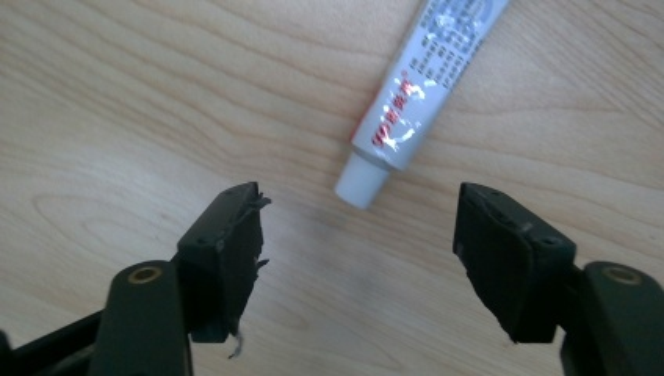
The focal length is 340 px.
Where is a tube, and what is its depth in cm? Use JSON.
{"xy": [418, 86], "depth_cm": 10.3}
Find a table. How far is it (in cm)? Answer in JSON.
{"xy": [118, 94], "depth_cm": 12.4}
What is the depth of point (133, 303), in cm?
5.8
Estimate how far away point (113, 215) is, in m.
0.14
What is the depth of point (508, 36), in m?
0.11
